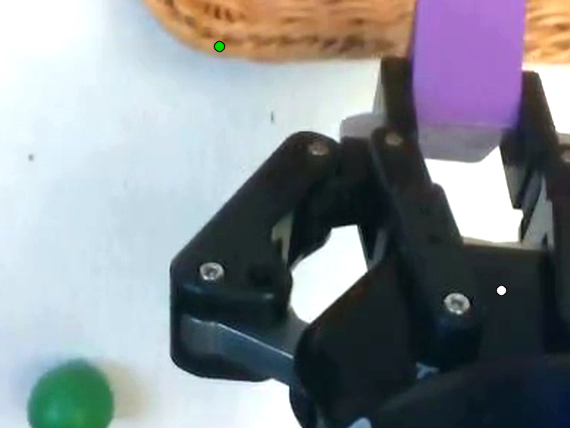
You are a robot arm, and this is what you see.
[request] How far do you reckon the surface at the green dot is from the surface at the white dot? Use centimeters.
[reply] The distance is about 19.5 centimetres.
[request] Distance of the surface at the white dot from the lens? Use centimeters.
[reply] The depth is 14.7 centimetres.
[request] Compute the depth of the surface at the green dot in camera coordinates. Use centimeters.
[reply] Maybe 31.9 centimetres.
